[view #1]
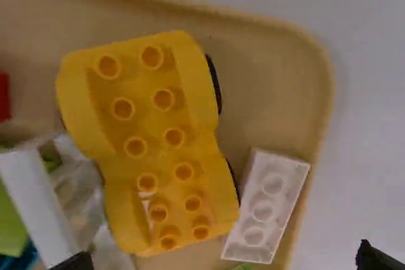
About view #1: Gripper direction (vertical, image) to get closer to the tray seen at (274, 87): up.
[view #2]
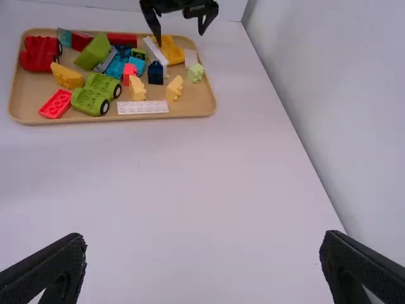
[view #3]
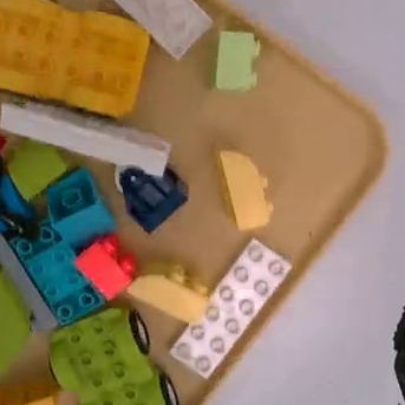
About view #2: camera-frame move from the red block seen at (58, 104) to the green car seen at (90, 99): 2.1 inches right, 0.4 inches up and 0.3 inches forward
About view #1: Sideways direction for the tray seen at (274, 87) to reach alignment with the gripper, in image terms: left.
